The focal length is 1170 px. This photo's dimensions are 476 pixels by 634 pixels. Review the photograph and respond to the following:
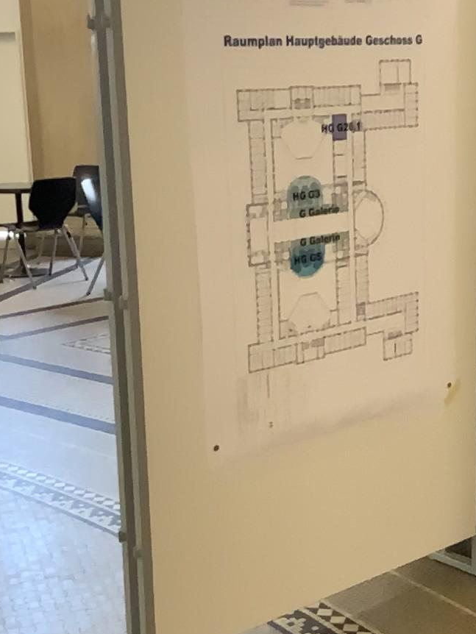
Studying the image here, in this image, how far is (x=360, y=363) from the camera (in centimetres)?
315

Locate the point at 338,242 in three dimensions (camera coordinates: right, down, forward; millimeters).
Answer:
(261, -193, 3028)

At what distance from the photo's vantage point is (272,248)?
288 centimetres

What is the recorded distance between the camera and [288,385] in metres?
2.99

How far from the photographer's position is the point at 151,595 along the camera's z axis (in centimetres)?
279

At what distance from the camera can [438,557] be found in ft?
11.7

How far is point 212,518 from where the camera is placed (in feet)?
9.46

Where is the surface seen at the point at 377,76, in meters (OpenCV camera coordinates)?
(0.36, -0.62, 3.03)

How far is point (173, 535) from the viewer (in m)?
2.80

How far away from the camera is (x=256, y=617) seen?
10.1ft

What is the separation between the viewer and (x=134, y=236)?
2668 millimetres

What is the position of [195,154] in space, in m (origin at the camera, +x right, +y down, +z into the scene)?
(-0.10, -0.37, 2.70)
